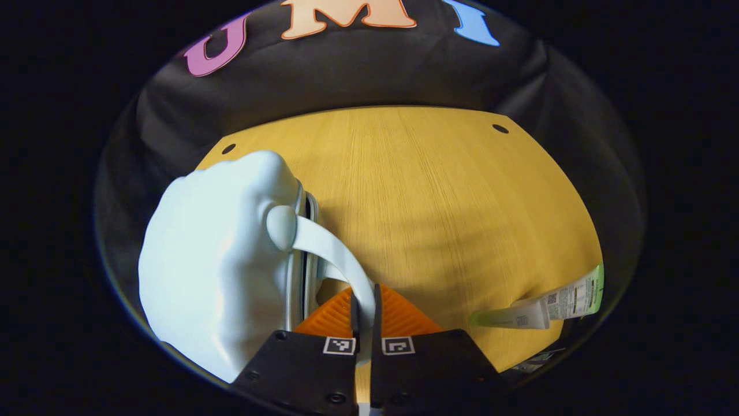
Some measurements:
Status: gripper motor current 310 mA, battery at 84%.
How far does the wooden table at (x=439, y=202) sit from the spot at pixel (x=375, y=166) (metres)?
Answer:
0.131
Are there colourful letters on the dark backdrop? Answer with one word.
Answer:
Yes
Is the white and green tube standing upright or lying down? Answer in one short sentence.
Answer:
The tube is lying down.
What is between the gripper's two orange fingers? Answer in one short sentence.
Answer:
The pale handle of the bumpy white object is between the fingers.
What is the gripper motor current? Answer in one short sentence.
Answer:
The gripper motor current is 310 mA.
